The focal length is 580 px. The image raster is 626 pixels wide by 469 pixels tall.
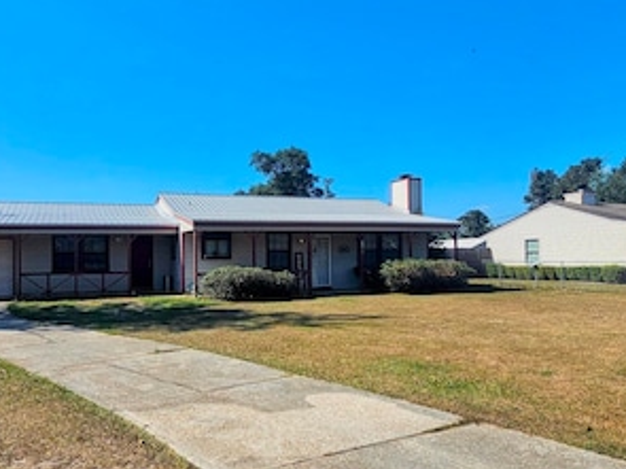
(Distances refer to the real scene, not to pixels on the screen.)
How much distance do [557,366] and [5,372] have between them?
653 centimetres

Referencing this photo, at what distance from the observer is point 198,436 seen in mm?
4202

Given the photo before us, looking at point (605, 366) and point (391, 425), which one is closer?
point (391, 425)

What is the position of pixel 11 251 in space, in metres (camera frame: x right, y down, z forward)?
(-10.06, 0.58, 18.25)

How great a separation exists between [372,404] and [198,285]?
1367 centimetres

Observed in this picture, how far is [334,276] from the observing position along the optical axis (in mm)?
21869

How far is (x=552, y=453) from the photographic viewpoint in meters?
4.08

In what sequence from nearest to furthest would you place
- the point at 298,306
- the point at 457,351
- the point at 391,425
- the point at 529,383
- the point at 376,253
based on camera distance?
the point at 391,425, the point at 529,383, the point at 457,351, the point at 298,306, the point at 376,253

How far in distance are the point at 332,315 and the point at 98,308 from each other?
5989 millimetres

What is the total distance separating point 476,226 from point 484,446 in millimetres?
76483

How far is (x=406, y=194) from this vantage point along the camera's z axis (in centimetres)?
2576

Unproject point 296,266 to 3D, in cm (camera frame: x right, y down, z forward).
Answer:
(-73, 116, 2087)

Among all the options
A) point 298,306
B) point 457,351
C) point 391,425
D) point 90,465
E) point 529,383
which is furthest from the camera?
point 298,306

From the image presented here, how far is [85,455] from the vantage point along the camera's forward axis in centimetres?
376

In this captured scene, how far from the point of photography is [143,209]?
22.2m

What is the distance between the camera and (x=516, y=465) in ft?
12.5

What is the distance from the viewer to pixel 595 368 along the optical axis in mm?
7231

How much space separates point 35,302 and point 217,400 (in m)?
13.4

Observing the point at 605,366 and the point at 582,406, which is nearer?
the point at 582,406

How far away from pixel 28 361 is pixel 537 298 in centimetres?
1479

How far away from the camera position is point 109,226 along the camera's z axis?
18752 millimetres

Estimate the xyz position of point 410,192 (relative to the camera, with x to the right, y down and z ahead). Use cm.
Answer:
(398, -178, 2564)
